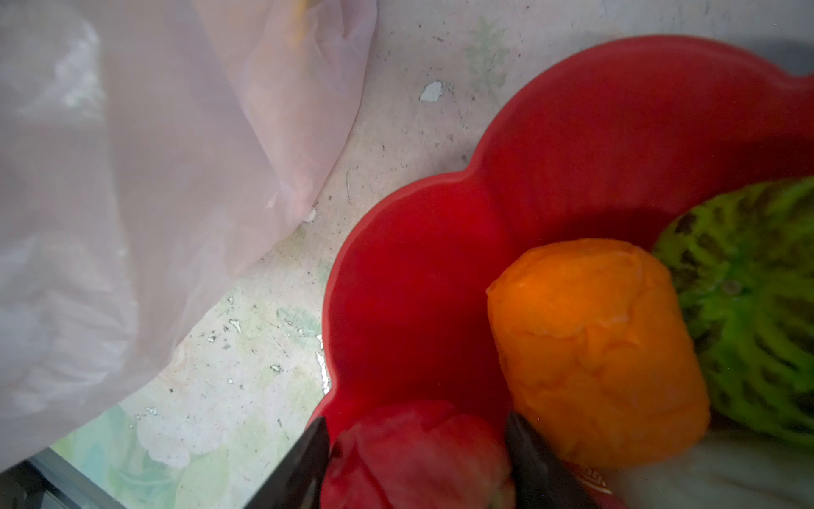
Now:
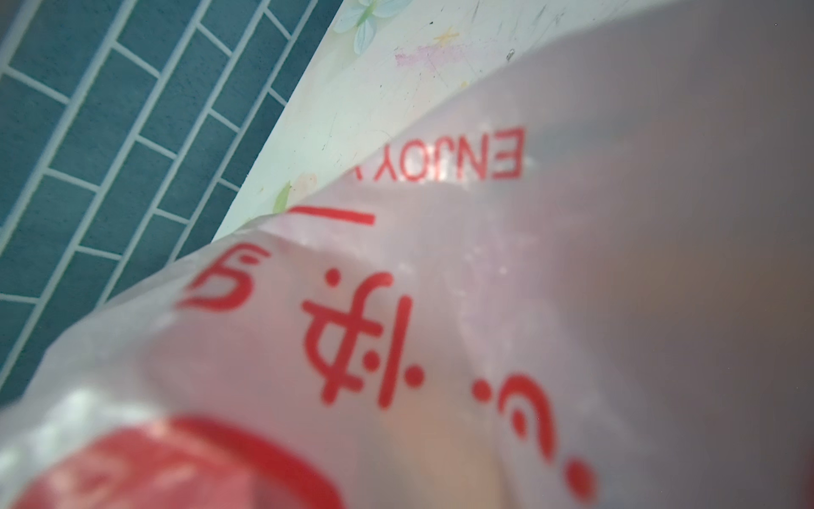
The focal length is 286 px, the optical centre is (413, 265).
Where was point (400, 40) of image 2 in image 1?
out of view
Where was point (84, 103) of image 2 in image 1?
out of view
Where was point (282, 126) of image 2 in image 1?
out of view
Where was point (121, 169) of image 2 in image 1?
out of view
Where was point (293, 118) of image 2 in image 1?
out of view
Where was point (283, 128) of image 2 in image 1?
out of view
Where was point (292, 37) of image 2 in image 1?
out of view
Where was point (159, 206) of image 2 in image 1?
out of view
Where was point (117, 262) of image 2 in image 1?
out of view
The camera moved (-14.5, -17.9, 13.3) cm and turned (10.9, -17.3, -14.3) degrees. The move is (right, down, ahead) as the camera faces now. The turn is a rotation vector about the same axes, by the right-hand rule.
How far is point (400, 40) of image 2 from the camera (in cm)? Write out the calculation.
Match in image 1: out of view, so can't triangulate
Estimated depth ≈ 26.3 cm
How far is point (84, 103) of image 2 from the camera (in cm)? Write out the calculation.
Match in image 1: out of view, so can't triangulate
Estimated depth ≈ 26.3 cm
